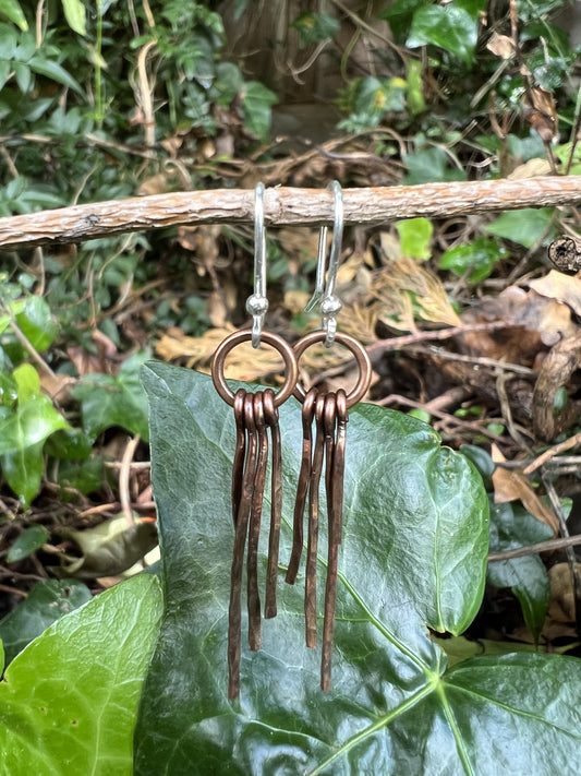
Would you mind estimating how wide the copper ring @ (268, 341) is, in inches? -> 0.4
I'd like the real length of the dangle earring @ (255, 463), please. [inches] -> 2.5
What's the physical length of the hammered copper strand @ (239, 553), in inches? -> 1.5
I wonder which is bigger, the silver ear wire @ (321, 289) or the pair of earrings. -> pair of earrings
